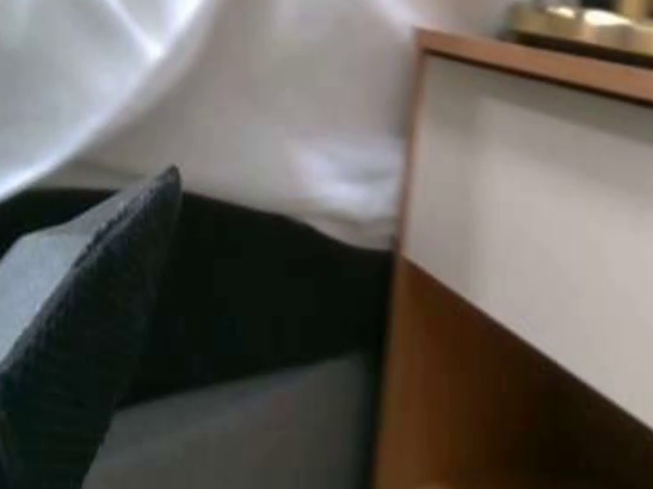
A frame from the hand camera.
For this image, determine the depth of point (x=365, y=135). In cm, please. 51.2 cm
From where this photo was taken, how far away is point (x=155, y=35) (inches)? 12.6 in
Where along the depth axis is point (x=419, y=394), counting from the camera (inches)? 24.2 in
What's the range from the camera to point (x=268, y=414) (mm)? 535 mm
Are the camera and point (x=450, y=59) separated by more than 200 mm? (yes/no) yes
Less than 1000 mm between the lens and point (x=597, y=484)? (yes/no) yes
